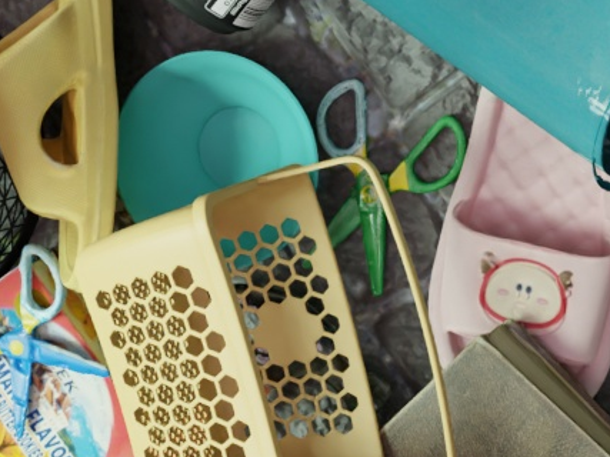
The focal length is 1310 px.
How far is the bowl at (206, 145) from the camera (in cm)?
74.7
